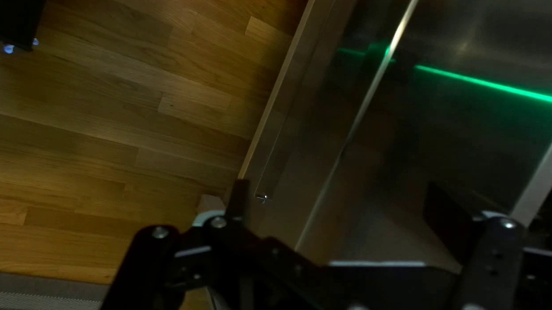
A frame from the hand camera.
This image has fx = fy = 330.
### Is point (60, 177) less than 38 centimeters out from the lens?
Nope

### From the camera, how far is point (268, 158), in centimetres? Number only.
71.0

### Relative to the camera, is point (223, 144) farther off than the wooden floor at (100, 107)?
Yep

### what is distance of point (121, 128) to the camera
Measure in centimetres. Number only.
86.8

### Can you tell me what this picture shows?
A black robot gripper is at the bottom of a dim view of a wooden plank floor beside a shiny metallic surface with a bright streak of light on it.

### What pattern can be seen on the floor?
Wood grain in long planks

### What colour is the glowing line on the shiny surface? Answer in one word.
Green

